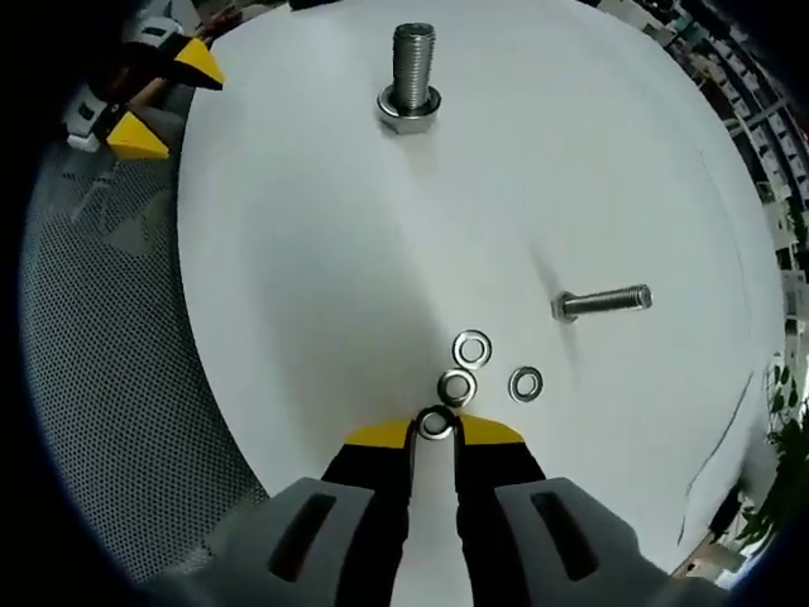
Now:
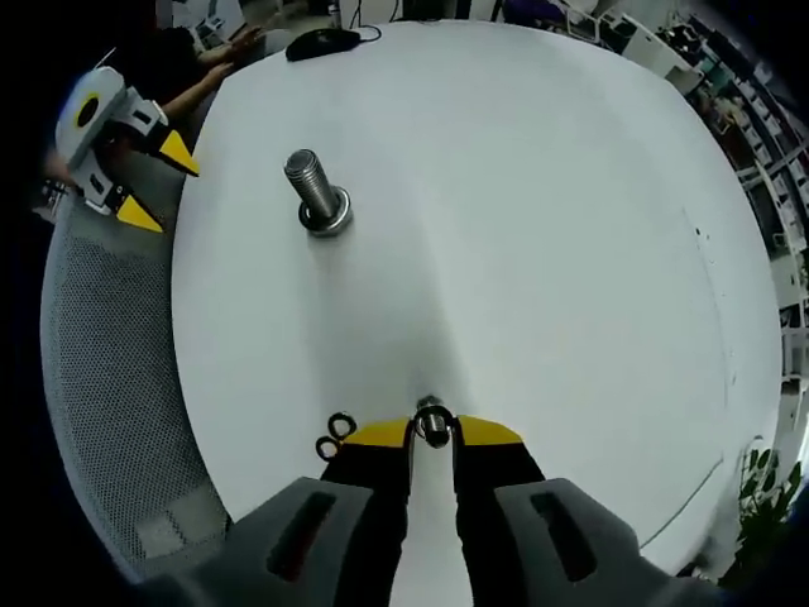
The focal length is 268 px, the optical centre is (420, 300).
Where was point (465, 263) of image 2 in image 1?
[556, 157]
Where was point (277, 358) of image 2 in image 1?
[366, 274]
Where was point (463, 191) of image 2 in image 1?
[530, 100]
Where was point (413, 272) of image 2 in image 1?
[514, 162]
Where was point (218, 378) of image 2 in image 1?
[265, 332]
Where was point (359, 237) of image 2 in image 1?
[446, 131]
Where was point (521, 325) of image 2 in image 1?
[613, 214]
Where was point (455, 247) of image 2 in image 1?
[543, 143]
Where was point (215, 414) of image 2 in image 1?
[265, 388]
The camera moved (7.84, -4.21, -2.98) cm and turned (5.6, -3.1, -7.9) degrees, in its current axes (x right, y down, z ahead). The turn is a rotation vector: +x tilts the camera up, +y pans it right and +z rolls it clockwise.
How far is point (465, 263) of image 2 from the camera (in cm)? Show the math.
In image 1: (556, 157)
Lens distortion: too large to triangulate
Depth by eye ≈ 17.3 cm
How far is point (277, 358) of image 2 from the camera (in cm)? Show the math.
In image 1: (366, 274)
Lens distortion: too large to triangulate
Depth by eye ≈ 15.9 cm
